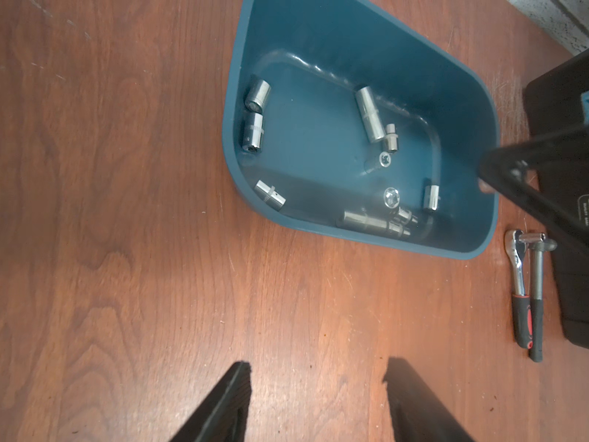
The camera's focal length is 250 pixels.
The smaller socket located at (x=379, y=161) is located 18.4cm from the end effector's fingertips.
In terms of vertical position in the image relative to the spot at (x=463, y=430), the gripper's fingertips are further up.
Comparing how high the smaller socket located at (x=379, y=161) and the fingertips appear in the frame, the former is higher.
